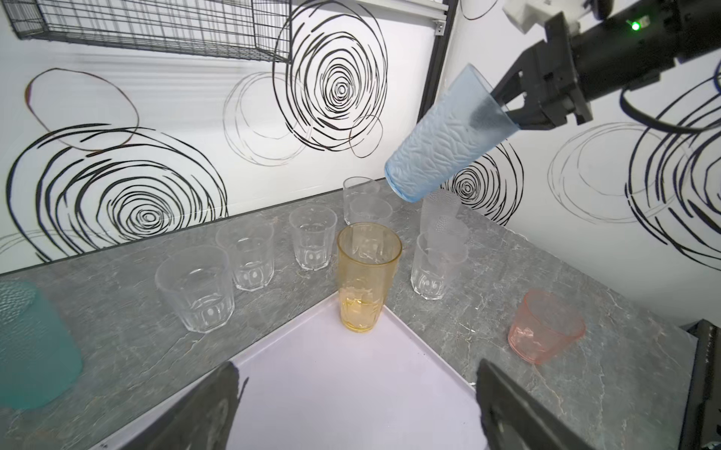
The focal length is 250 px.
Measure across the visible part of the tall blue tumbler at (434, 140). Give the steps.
Physical size ≈ 15.2 cm
Endpoints: (386, 177), (492, 97)
Size in the image = √((492 - 386)² + (177 - 97)²) = 133 px
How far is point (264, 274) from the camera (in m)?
0.422
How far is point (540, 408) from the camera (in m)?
0.068
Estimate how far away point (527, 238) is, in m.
0.678
